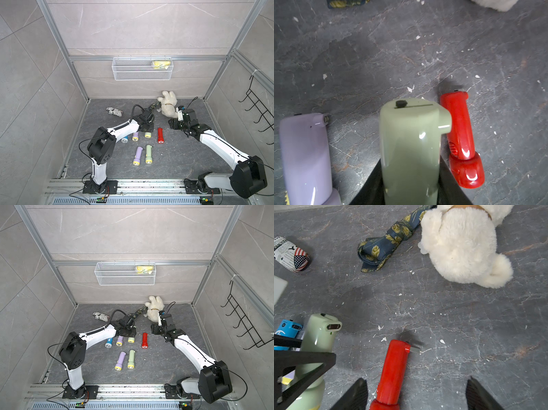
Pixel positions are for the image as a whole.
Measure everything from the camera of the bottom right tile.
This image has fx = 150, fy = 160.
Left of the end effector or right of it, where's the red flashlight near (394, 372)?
It's left for the red flashlight near (394, 372).
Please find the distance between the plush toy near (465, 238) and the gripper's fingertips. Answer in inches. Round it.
I'd put it at 7 in.
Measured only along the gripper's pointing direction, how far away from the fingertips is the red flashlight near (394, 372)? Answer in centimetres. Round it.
9 cm ahead.
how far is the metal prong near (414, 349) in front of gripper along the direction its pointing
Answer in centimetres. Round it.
Still 12 cm.
